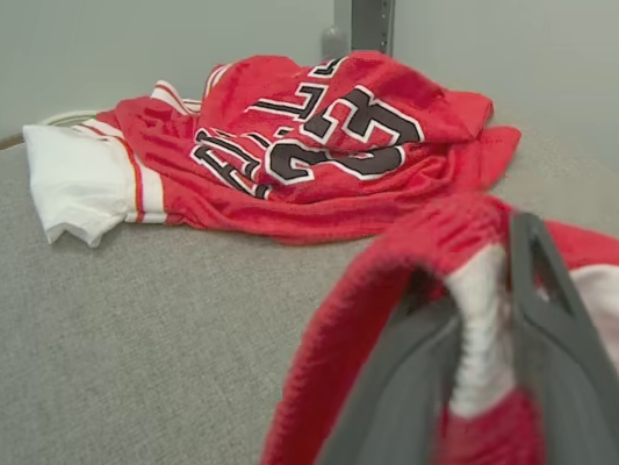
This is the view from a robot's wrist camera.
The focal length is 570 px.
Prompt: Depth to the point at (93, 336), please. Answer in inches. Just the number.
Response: 11.9

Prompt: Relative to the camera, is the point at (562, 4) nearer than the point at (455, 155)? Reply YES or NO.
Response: NO

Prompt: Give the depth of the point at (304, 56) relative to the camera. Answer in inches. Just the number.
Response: 35.2

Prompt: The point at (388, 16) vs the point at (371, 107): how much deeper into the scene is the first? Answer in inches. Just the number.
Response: 29.0

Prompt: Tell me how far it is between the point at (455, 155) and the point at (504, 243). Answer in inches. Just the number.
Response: 11.2

